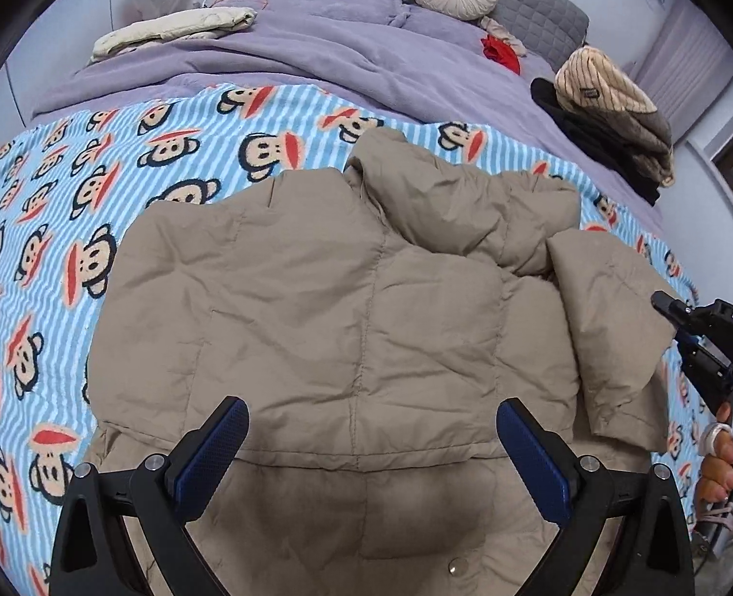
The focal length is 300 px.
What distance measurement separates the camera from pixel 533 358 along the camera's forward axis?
0.639ft

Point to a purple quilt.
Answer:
(296, 50)

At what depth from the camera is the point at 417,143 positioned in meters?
0.326

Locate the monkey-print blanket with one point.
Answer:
(54,234)

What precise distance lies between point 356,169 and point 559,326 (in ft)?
0.704

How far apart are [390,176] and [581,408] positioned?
0.253 m

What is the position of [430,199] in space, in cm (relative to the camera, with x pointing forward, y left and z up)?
(21.2, -4.8, 7.4)

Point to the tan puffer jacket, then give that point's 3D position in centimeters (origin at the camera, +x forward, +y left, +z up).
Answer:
[348, 297], at (18.3, 1.1, 0.0)

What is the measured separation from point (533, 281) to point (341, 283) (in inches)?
6.22

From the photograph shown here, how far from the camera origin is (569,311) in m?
0.202

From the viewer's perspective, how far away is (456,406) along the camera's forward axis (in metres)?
0.170

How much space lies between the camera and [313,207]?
0.672ft

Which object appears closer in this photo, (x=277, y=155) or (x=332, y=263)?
(x=332, y=263)

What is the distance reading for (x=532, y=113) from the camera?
0.453 meters

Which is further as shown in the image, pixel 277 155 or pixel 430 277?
pixel 277 155

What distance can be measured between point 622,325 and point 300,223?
0.262 meters

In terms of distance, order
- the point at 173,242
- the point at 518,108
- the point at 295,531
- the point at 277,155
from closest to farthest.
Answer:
the point at 295,531, the point at 173,242, the point at 277,155, the point at 518,108

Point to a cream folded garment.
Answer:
[174, 29]

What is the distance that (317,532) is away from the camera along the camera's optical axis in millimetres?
129

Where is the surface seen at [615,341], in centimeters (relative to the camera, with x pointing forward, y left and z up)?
(16.7, -19.2, -3.0)

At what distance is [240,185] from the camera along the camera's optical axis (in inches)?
10.12
